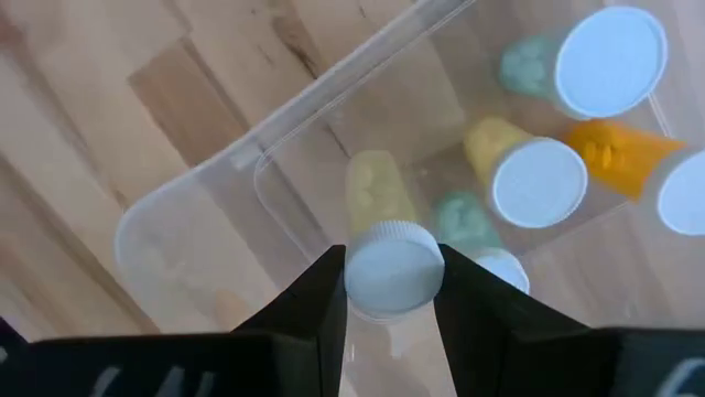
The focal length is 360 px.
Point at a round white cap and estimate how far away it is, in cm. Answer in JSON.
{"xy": [613, 53], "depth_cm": 8.8}
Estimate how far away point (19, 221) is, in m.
0.204
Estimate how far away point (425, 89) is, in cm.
15.7
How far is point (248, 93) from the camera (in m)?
0.166
